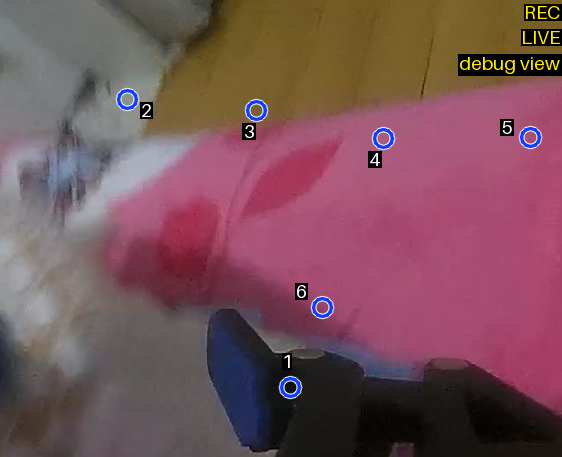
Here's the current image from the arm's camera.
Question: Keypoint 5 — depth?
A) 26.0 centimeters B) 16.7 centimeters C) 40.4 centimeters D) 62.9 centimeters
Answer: A)

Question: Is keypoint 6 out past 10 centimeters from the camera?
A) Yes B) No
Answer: A)

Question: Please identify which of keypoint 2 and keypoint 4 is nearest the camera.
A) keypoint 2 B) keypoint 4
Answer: B)

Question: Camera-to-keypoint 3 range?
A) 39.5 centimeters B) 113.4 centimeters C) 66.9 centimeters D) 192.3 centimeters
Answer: B)

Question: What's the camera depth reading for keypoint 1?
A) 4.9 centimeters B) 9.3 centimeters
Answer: B)

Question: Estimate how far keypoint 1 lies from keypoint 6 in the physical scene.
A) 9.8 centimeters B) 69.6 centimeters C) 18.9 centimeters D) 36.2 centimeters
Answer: C)

